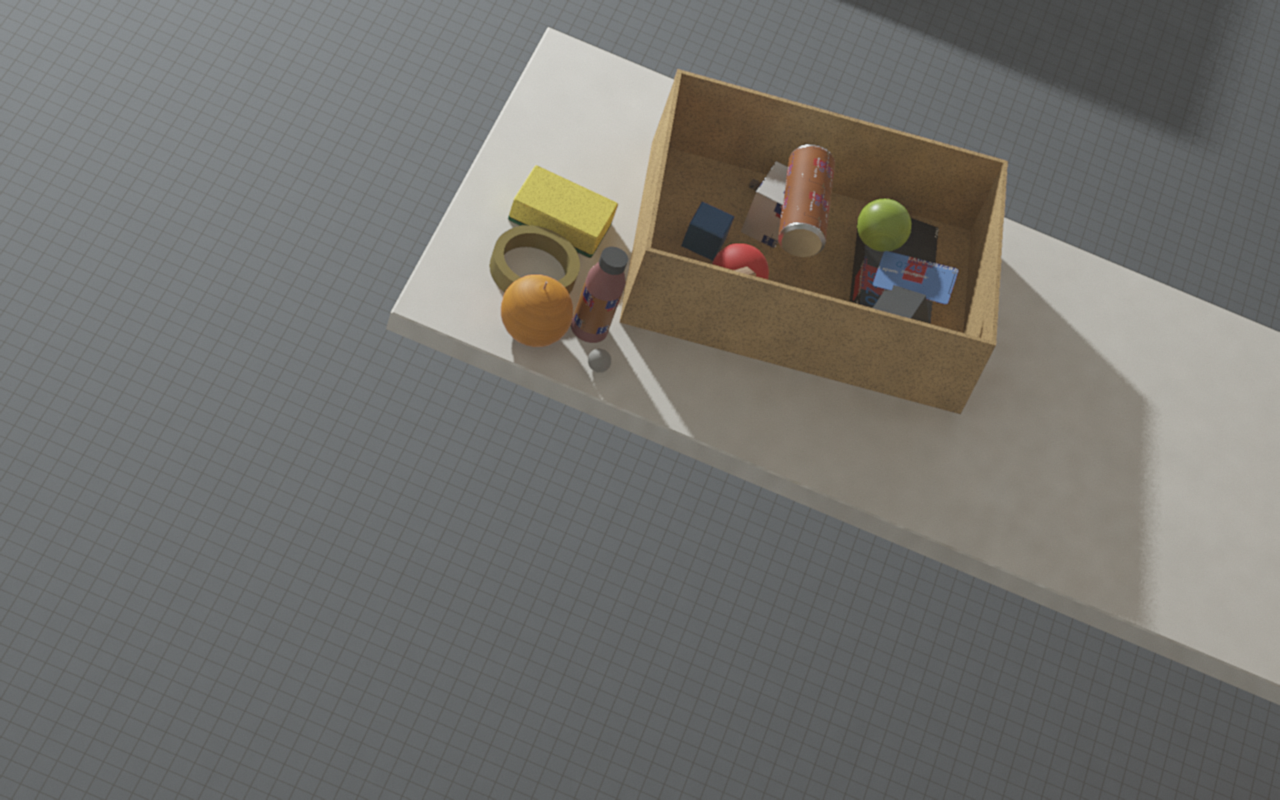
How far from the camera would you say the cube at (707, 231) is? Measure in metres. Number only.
3.42
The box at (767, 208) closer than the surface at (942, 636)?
yep
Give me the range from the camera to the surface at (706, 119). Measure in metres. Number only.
3.51
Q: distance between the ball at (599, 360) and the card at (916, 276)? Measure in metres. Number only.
0.38
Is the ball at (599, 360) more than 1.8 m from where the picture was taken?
yep
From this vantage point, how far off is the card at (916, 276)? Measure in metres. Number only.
3.38
